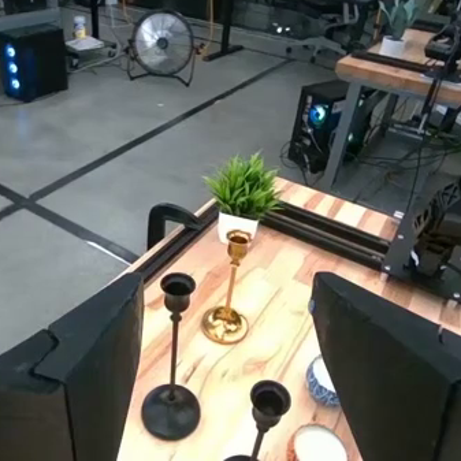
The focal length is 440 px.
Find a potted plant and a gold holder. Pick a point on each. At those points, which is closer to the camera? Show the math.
Potted plant: at (240, 185), depth ≈ 75.0 cm
Gold holder: at (225, 323), depth ≈ 65.6 cm
Depths: 65.6 < 75.0
Answer: gold holder
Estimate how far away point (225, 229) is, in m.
0.804
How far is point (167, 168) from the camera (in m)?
2.947
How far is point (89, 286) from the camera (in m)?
1.972
